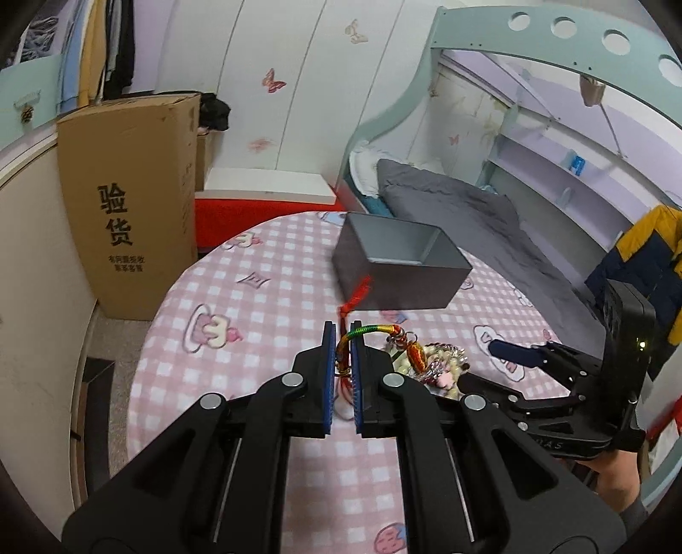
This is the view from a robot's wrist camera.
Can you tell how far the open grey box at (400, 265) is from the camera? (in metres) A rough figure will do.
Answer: About 0.25 metres from the camera.
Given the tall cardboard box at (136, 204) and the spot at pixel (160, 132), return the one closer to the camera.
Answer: The spot at pixel (160, 132) is closest.
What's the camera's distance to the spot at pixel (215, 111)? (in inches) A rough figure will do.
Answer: Roughly 33 inches.
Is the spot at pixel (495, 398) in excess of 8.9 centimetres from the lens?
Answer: yes
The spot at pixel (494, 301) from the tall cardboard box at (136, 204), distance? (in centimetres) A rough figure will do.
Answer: About 89 centimetres apart.
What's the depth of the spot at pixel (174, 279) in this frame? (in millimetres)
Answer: It's about 795 millimetres away.
